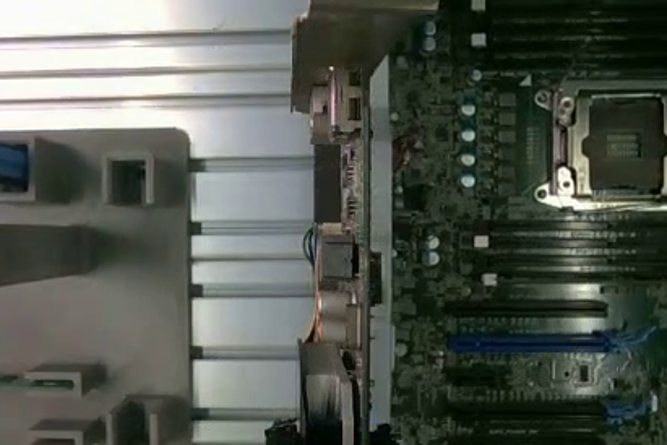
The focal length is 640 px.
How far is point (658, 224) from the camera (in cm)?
37.0
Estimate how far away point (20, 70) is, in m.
0.41
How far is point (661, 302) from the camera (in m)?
0.37
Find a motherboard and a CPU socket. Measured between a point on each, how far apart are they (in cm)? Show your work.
Motherboard: pixel (607, 301), depth ≈ 37.5 cm
CPU socket: pixel (625, 135), depth ≈ 37.0 cm
Difference in the image plane ≈ 9.7 cm
Depth difference = 37.5 − 37.0 = 0.5 cm
Distance = √(difference in the image plane² + depth difference²) = √(9.7² + 0.5²) = 9.7 cm
